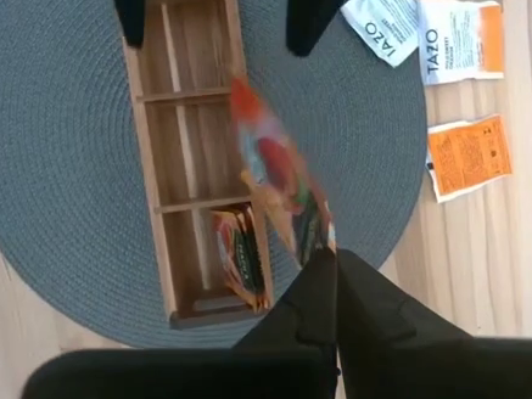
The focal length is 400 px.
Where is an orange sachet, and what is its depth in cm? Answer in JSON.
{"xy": [468, 157], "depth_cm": 34.3}
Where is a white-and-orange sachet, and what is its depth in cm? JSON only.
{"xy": [454, 39], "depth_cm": 32.5}
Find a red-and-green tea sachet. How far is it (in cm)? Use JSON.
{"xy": [274, 172], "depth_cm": 13.0}
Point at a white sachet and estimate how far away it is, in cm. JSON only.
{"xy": [384, 20], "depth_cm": 31.9}
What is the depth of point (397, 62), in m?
0.33
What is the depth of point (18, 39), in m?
0.30
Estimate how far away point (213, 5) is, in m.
0.30
